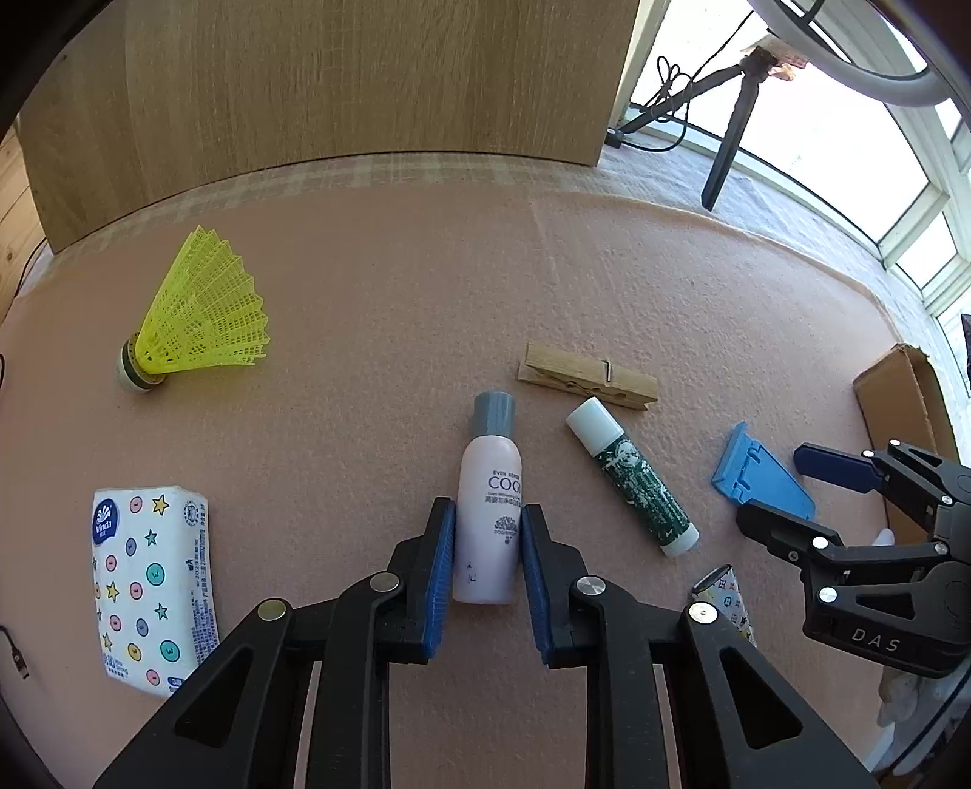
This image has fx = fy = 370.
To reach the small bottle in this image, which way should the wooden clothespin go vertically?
down
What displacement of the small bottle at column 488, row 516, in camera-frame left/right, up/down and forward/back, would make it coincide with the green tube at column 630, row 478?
5.2 centimetres right / 0.8 centimetres up / 1.7 centimetres forward
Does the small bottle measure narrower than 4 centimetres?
yes
